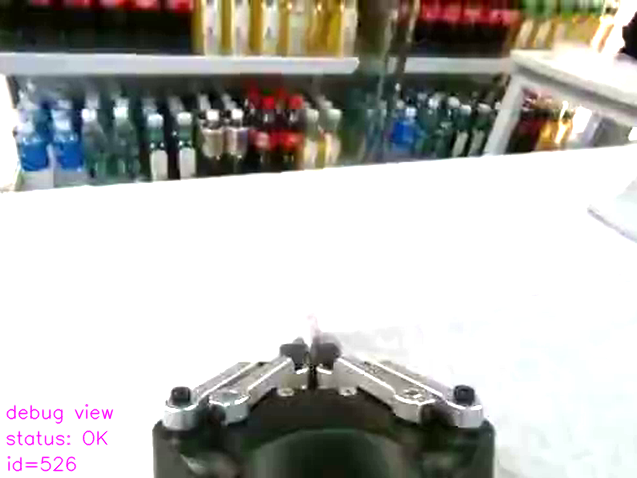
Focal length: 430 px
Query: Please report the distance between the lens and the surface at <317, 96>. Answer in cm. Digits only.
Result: 133.7
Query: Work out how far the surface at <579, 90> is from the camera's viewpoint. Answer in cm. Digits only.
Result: 106.5
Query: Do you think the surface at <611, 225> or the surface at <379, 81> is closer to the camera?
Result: surface at <611, 225>
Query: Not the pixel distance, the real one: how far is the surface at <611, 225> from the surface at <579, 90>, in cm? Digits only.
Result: 80.1
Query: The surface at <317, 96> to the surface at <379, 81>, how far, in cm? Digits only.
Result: 25.2
